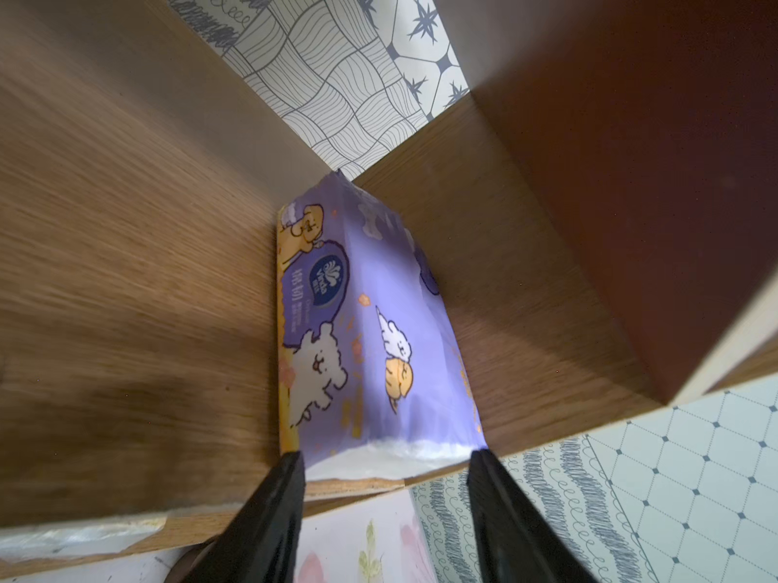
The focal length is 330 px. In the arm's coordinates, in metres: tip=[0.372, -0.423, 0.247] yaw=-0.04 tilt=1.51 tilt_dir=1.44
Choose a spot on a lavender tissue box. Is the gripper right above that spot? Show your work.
Lavender tissue box: at (370, 328)
Going straight down, the gripper lands at: (387, 468)
Error right in the image ≈ -0.014 m
Error up in the image ≈ 0.044 m
Image right, in the arm's axes = (cos(yaw), sin(yaw)) = (cos(-0.04), sin(-0.04)) = (0.999, -0.040)
Image up, in the arm's axes = (-sin(yaw), cos(yaw)) = (0.040, 0.999)
Move = error right × image right + error up × image up = -0.014 × (0.999, -0.040) + 0.044 × (0.040, 0.999) = (-0.012, 0.045) m
Target = tip + move = (0.372, -0.423) + (-0.012, 0.045) = (0.360, -0.378) m
Distance to move = √((-0.012)² + 0.045²) = 0.047 m
Lined up (within 0.02 m)? 0.047 ≥ 0.02, so no
